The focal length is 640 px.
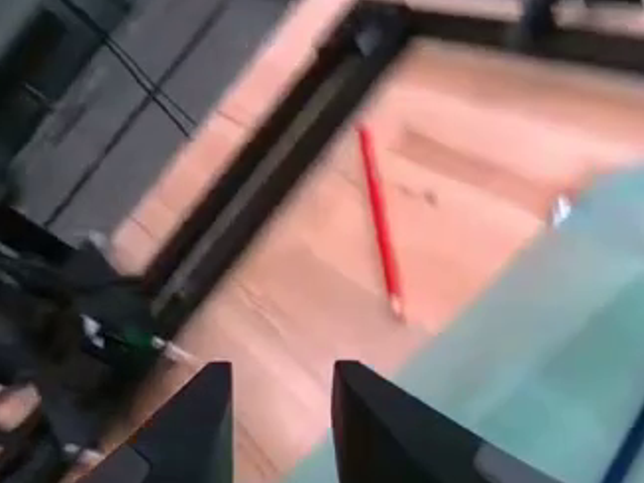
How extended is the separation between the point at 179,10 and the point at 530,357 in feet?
9.976

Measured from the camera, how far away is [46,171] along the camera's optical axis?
9.799 feet

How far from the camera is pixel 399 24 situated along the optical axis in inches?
21.08

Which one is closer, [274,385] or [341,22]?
[274,385]

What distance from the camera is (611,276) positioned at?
349 millimetres

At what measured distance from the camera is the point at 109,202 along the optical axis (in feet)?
8.063

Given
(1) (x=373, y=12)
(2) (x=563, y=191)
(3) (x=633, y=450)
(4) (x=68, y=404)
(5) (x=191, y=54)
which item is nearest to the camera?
(3) (x=633, y=450)

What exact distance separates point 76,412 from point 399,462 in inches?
18.43

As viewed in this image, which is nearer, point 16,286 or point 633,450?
point 633,450

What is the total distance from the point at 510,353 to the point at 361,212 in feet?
0.520

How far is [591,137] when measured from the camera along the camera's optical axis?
400 millimetres

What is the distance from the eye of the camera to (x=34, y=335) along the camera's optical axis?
436 mm

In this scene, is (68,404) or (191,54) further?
(191,54)

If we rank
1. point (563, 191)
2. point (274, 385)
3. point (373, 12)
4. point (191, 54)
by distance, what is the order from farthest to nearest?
point (191, 54)
point (373, 12)
point (274, 385)
point (563, 191)

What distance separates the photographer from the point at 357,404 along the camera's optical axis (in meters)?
0.090

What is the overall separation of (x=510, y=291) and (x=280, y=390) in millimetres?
156

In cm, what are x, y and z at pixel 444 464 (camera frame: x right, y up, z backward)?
(1.3, -2.4, -7.1)

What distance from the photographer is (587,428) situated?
31.4 cm

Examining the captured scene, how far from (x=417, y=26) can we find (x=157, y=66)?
8.393ft

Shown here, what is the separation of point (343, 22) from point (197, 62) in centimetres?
227.8

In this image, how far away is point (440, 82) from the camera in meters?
0.497

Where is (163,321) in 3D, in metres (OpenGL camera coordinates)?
(-0.128, -0.065, -0.505)

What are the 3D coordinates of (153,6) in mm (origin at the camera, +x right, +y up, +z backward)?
(-873, 1209, -3289)
